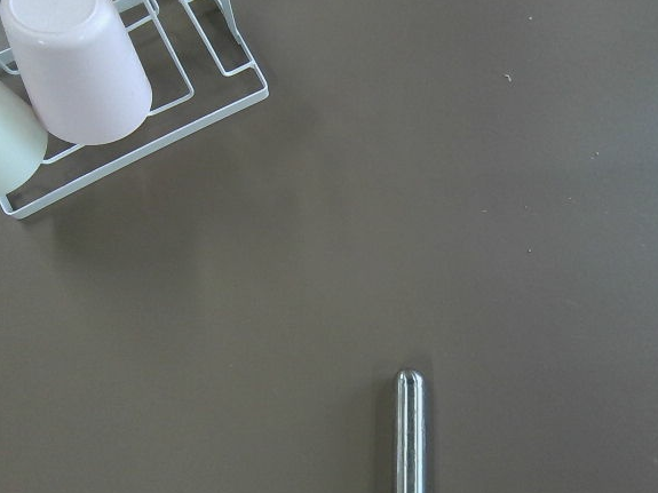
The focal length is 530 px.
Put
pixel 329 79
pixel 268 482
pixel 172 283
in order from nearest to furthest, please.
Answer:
pixel 268 482
pixel 172 283
pixel 329 79

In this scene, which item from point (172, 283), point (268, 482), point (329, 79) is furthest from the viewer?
point (329, 79)

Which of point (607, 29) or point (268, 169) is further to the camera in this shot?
point (607, 29)

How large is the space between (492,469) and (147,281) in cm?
30.3

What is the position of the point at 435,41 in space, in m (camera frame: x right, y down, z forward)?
(0.094, -0.181, 0.470)

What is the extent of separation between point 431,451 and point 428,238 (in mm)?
166

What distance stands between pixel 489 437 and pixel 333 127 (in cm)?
27.9

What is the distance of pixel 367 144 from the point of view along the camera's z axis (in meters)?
0.449

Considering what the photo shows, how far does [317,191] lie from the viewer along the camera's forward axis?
0.439 metres

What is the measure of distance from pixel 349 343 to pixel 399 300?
0.053m

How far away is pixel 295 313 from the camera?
0.418 metres

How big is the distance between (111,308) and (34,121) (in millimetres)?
146

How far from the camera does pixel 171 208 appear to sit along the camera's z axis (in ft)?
1.420

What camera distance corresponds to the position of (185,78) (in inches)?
17.49

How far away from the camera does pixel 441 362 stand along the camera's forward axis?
414mm

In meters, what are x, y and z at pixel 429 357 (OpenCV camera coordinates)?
(0.079, 0.087, 0.415)

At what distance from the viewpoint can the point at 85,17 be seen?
291 mm

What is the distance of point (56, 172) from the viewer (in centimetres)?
43.4

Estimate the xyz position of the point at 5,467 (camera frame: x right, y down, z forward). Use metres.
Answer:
(-0.236, 0.161, 0.389)

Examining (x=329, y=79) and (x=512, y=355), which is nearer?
(x=512, y=355)

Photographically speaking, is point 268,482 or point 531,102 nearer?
point 268,482

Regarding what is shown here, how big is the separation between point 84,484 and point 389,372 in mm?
239

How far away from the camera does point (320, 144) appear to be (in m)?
0.448
